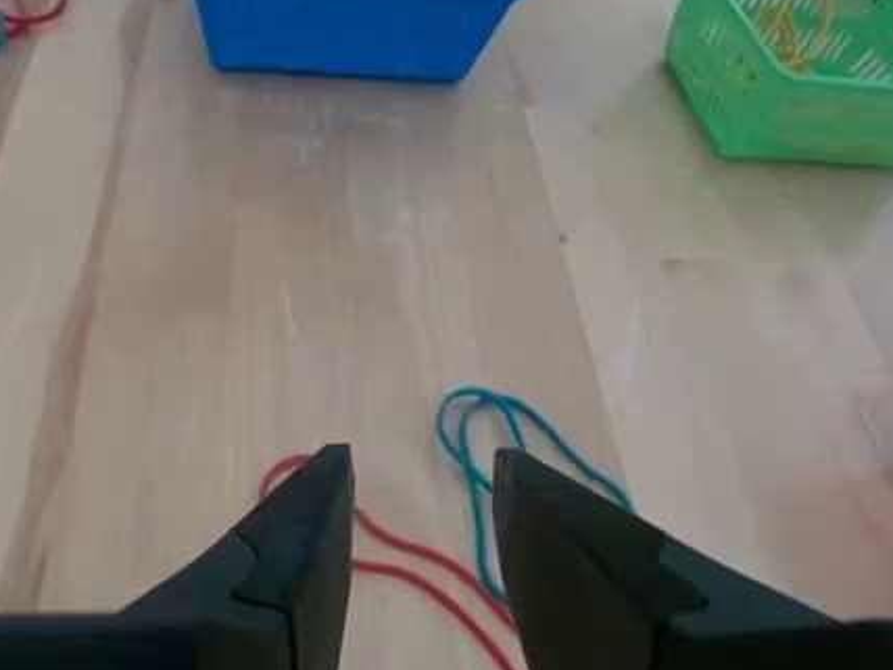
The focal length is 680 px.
Horizontal and vertical move so the jaws point at the blue basket near (339, 28)? [m] Number only. Use signs: + is right and down.
=> -0.021, -0.087
teleop check: sideways distance from claw to the green basket near (814, 111)? [m] Number only. Positive means right.
=> 0.204
In the wrist camera image, does the gripper need to move up or down to point straight at the green basket near (814, 111)?
=> up
